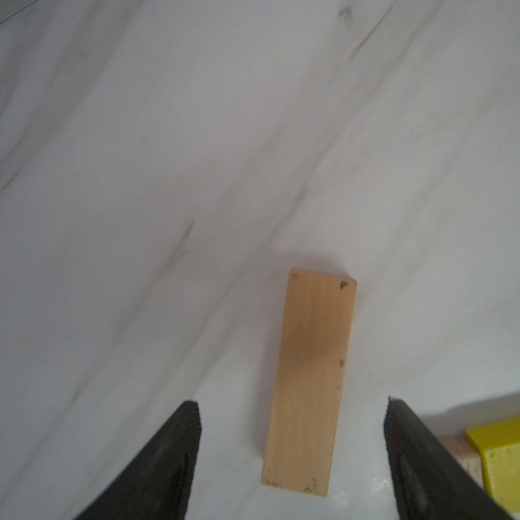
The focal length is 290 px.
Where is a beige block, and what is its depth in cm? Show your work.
Location: (310, 383)
Edges: (293, 490), (323, 272)
Apparent size = √((323 - 293)² + (490 - 272)²) = 220 px
Physical size ≈ 9.0 cm
Distance from the camera = focal length · physical size / apparent size = 290 · 9.0 / 220 = 11.9 cm
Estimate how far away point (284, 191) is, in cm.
13.7
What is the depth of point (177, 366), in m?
0.140
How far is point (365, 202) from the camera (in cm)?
13.5
